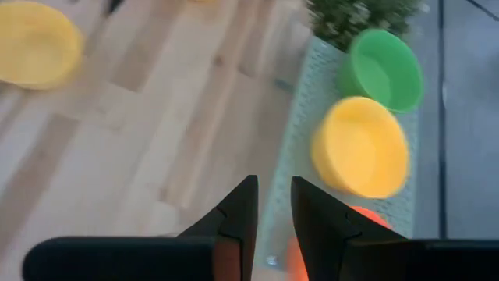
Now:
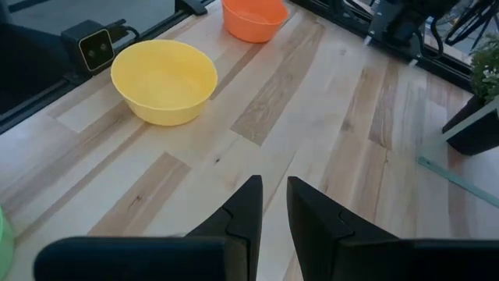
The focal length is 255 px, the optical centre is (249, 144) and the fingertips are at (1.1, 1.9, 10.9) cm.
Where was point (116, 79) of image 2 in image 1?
out of view
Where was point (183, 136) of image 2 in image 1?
[66, 95]
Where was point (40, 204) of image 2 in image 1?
out of view
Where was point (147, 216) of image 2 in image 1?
[51, 165]
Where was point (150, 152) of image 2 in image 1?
[37, 115]
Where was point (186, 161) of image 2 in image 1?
[74, 117]
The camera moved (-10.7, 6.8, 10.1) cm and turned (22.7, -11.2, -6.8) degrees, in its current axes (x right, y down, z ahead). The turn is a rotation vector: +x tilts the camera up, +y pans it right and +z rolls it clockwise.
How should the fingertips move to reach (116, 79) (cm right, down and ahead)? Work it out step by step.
In image 1: out of view, so can't triangulate
Estimated depth ≈ 28.4 cm
Right of the camera = (x - centre x) · depth / focal length = (116 - 249) · 28.4 / 255 = -14.8 cm
Down from the camera = (y - centre y) · depth / focal length = (79 - 144) · 28.4 / 255 = -7.2 cm
Offset = (right, down, depth) - fingertips = (-14.8, -7.2, 28.4) - (1.1, 1.9, 10.9) = (-15.9, -9.1, 17.5) cm
Is that point where the fingertips would close? no
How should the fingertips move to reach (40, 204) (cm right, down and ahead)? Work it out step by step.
In image 1: out of view, so can't triangulate
Estimated depth ≈ 23.3 cm
Right of the camera ≈ -19.4 cm
Down from the camera ≈ 5.6 cm
Offset = (right, down, depth) - fingertips = (-19.4, 5.6, 23.3) - (1.1, 1.9, 10.9) = (-20.5, 3.7, 12.4) cm
Is that point where the fingertips would close? no
